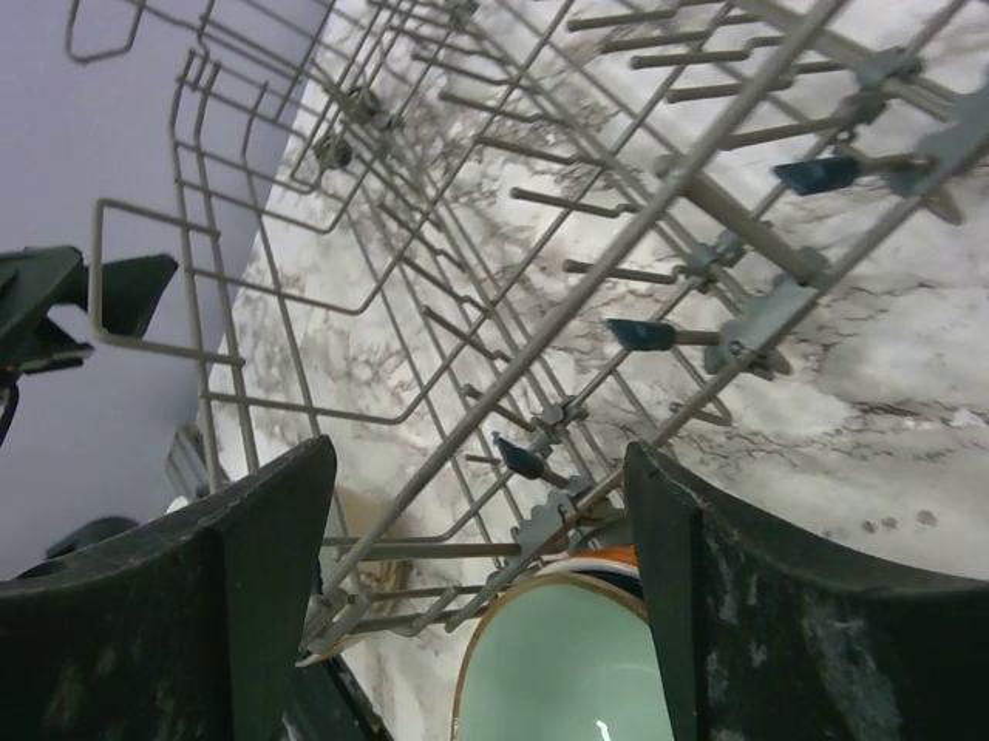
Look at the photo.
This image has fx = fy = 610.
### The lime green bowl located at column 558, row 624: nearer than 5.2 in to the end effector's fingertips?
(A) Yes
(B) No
(A) Yes

